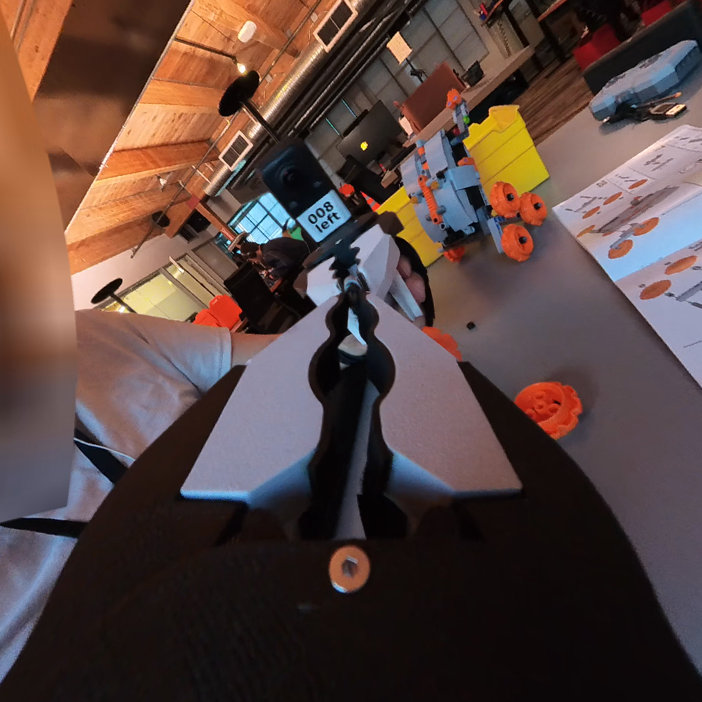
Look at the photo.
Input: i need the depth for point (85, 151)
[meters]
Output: 2.84
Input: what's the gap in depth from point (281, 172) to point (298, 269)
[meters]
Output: 3.49
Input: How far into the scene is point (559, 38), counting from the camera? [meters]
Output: 4.24
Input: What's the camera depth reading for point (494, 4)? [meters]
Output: 4.32
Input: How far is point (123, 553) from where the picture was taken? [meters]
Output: 0.06
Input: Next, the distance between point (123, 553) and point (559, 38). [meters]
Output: 6.51
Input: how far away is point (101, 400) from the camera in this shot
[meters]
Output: 0.37
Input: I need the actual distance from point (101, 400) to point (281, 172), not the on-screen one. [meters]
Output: 0.30
